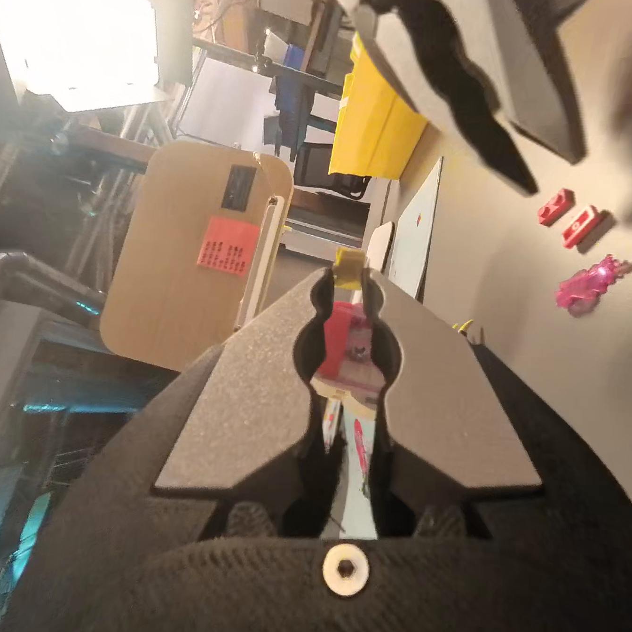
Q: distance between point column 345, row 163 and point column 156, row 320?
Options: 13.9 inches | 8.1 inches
13.9 inches
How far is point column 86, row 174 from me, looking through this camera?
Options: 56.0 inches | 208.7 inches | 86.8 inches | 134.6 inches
134.6 inches
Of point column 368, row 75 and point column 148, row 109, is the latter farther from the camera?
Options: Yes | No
Yes
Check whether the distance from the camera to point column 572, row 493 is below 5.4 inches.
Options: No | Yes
Yes
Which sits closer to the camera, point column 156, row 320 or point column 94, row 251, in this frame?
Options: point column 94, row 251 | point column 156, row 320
point column 156, row 320
